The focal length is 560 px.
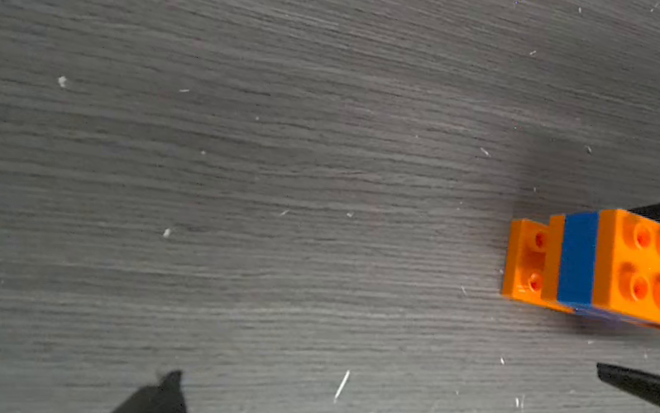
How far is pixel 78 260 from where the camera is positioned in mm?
197

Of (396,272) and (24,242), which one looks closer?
(24,242)

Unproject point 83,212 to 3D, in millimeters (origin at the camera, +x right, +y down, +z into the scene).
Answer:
(-77, -1, 198)

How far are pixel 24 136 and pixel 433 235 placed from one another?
0.148 metres

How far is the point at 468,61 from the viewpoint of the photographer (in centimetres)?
24.5

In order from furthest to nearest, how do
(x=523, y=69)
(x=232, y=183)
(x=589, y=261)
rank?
(x=523, y=69)
(x=232, y=183)
(x=589, y=261)

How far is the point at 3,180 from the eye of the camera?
19.2 centimetres

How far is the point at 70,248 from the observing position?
0.196 meters

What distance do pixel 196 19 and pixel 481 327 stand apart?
6.39 inches

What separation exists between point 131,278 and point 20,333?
31 mm

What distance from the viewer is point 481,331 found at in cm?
23.5

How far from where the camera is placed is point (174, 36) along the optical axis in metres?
0.209

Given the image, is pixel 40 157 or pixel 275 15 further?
pixel 275 15

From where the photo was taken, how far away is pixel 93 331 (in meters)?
0.197

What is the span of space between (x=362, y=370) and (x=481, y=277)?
0.201 feet

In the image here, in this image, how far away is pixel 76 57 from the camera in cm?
20.0

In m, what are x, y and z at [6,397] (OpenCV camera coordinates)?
(-0.090, 0.049, 0.190)

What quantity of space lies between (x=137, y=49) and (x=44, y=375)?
10.0 centimetres

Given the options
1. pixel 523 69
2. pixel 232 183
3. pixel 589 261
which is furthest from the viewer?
pixel 523 69

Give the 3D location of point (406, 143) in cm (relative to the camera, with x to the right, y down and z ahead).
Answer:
(3.4, -2.6, 23.2)

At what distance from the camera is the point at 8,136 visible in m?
0.193

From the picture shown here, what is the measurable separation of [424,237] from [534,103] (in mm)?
86

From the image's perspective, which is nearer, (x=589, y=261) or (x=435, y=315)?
(x=589, y=261)
